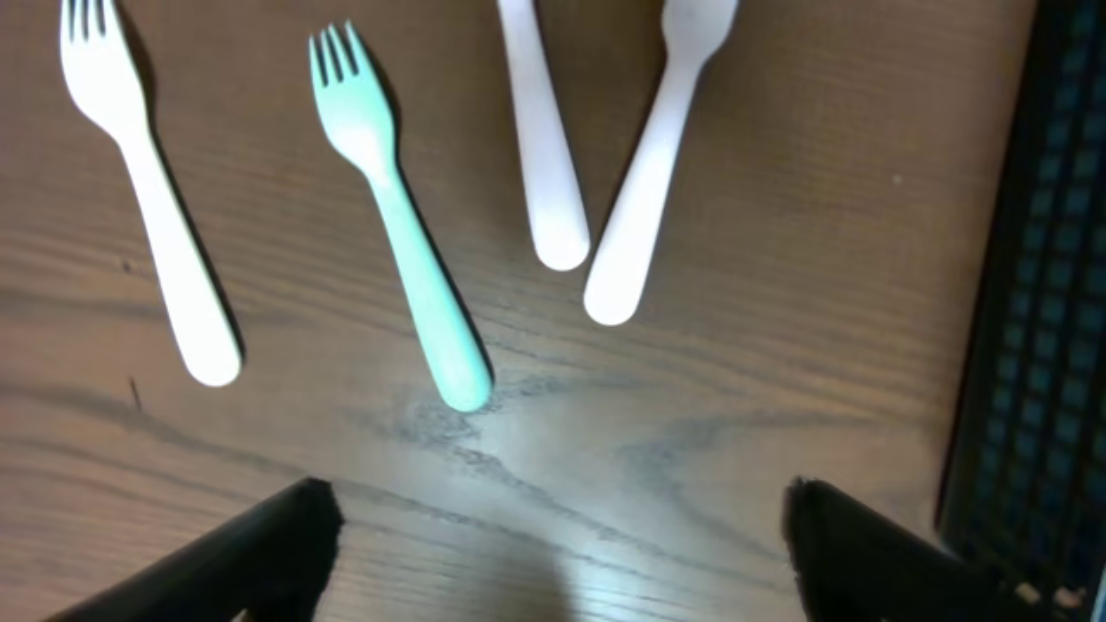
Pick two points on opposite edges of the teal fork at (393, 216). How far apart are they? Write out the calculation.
Physical size ≈ 15.8 cm
Opposite edges: (324, 32), (467, 410)
Size in the image = sqrt((467 - 324)^2 + (410 - 32)^2) = 404 px
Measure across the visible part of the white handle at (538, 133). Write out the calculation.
Physical size ≈ 1.7 cm
Opposite edges: (518, 138), (562, 129)
Size in the image = sqrt((562 - 518)^2 + (138 - 129)^2) = 45 px
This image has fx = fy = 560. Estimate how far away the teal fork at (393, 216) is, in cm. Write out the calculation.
Depth = focal length * physical size / size in the image = 560 * 15.8 / 404 = 21.9 cm
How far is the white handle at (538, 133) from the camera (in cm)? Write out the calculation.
Depth = focal length * physical size / size in the image = 560 * 1.7 / 45 = 21.2 cm
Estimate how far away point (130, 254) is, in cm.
23.0
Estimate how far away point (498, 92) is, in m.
0.219
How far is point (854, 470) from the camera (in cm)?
24.4
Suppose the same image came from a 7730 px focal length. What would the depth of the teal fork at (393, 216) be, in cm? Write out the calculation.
Depth = focal length * physical size / size in the image = 7730 * 15.8 / 404 = 302.3 cm
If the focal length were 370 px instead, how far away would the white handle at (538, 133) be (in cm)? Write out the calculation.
Depth = focal length * physical size / size in the image = 370 * 1.7 / 45 = 14.0 cm
